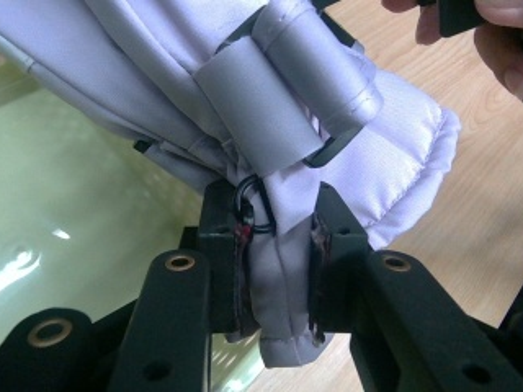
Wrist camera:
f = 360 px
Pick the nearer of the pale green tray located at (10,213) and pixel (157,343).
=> pixel (157,343)
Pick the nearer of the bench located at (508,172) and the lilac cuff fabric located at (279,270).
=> the lilac cuff fabric
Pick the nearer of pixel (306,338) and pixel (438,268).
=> pixel (306,338)
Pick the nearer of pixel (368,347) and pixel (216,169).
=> pixel (368,347)
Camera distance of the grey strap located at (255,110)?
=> 7.8 cm
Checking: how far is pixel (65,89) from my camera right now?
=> 9.1 cm
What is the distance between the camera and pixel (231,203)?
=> 8.8 cm
